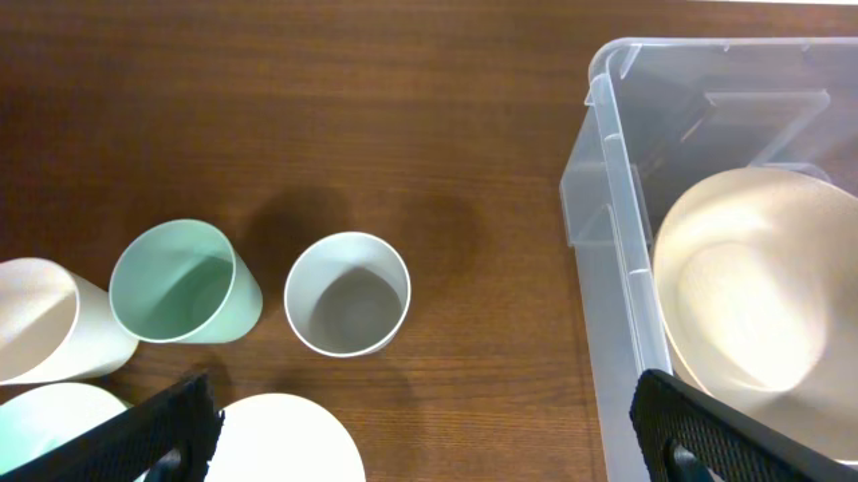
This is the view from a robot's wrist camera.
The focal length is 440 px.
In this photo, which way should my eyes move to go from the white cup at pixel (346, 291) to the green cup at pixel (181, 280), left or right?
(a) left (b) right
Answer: (a)
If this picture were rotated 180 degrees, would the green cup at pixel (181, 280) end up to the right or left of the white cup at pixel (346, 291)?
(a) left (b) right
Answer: (b)
